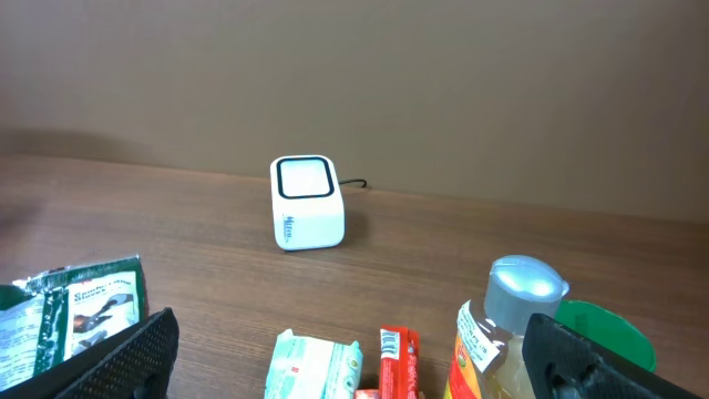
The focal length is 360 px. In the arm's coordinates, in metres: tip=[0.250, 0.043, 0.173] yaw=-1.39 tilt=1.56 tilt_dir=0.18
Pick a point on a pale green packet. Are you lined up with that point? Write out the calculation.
Pale green packet: at (316, 365)
Going straight down, the gripper lands: below the picture
Gap right in the picture: about -0.021 m
Gap up in the picture: about 0.118 m
Picture right, in the arm's axes = (cos(yaw), sin(yaw)) = (cos(-1.39), sin(-1.39)) = (0.180, -0.984)
Picture up, in the arm's axes = (-sin(yaw), cos(yaw)) = (0.984, 0.180)
Move = gap right * picture right + gap up * picture up = -0.021 * (0.180, -0.984) + 0.118 * (0.984, 0.180) = (0.112, 0.042) m
Goal = tip + move = (0.250, 0.043) + (0.112, 0.042) = (0.362, 0.085) m
Length of the move = sqrt(0.112^2 + 0.042^2) = 0.120 m
Lined up (within 0.02 m)? 0.120 >= 0.02, so no
